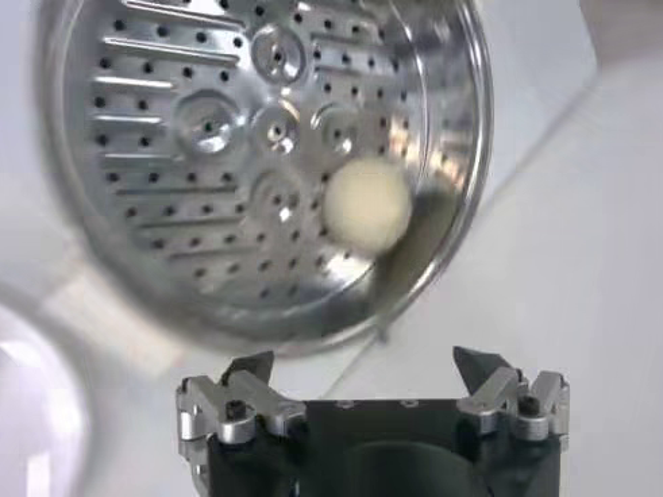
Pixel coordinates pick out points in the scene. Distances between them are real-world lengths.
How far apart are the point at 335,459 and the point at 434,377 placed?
0.418 metres

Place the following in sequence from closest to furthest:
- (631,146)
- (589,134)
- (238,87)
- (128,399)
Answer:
(238,87) → (128,399) → (631,146) → (589,134)

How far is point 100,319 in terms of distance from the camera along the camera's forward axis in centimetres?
25.7

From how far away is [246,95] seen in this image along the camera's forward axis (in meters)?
0.323

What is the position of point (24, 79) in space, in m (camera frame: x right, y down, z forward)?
(-0.256, -0.142, 0.380)

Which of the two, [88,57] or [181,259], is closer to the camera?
[88,57]

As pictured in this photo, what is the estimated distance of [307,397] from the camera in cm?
55.7

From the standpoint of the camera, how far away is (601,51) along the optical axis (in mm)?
757

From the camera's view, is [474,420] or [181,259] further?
[181,259]

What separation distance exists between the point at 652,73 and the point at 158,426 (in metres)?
0.822

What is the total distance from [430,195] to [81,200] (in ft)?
0.842

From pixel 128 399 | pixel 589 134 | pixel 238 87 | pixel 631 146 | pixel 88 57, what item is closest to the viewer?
pixel 88 57

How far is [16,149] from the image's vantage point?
0.385 metres

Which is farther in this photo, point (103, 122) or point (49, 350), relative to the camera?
point (49, 350)

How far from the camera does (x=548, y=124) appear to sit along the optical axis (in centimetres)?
67.9

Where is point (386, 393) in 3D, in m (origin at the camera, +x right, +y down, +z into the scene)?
(0.068, 0.177, 0.538)

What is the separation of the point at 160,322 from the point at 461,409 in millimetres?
187

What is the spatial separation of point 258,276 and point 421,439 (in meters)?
0.231

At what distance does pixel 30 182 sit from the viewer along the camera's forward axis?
393 mm

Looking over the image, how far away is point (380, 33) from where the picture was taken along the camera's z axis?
36.6 cm

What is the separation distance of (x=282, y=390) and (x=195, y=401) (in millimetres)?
393

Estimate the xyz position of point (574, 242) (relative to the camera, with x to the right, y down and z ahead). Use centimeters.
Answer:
(29.4, -0.7, 52.5)

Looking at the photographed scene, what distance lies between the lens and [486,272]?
0.578m
